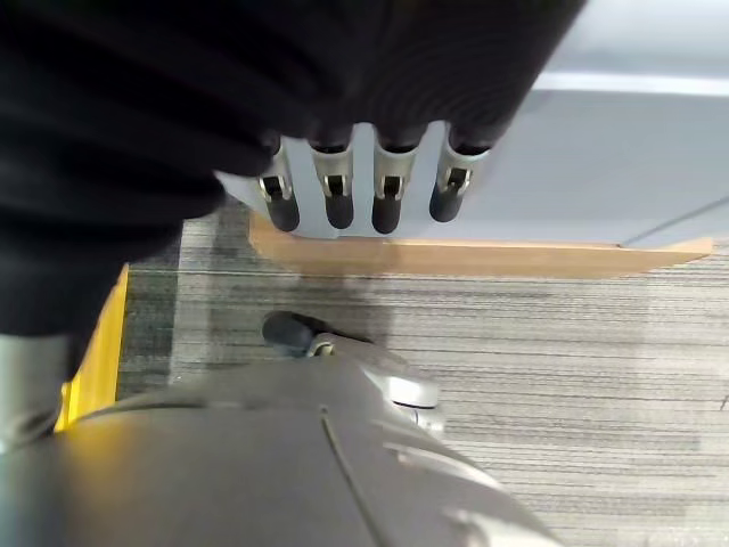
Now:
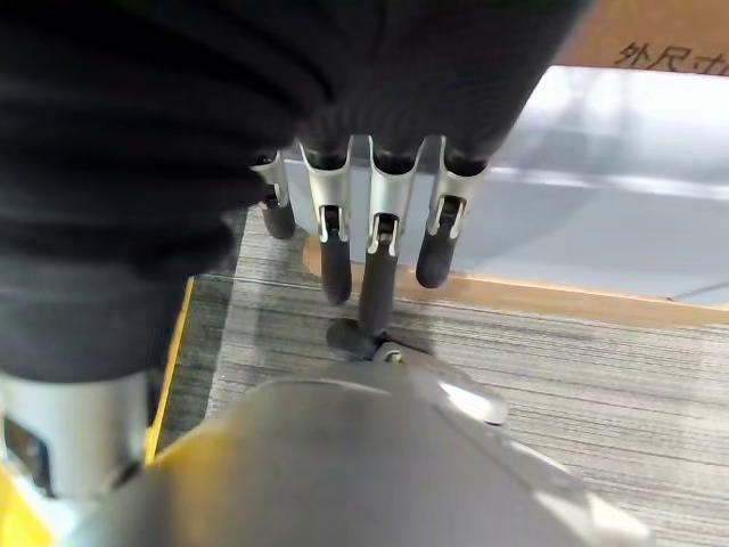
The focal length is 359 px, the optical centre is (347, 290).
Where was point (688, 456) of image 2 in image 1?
[644, 395]
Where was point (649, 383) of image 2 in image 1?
[604, 331]
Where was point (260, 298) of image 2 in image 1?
[210, 290]
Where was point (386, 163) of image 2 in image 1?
on the gripper
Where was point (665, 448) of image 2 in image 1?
[623, 391]
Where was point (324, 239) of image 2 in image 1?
moved
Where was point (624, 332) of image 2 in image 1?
[577, 285]
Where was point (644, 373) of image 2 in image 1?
[598, 322]
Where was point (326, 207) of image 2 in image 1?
moved
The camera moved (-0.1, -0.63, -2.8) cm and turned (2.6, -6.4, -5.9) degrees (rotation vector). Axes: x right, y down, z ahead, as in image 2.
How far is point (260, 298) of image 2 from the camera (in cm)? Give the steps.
Same point in image 1: (210, 290)
Lens distortion: small
Corrected for the turn = (210, 290) rotated by (-2.6, 6.4, 5.9) degrees = (254, 294)
Parallax in x = 254 − 260 = -6 px, too small to triangulate
Depth ≈ 61.6 cm
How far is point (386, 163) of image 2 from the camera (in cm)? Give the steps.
Same point in image 1: it moves with the camera, so can't triangulate
Depth ≈ 11.0 cm
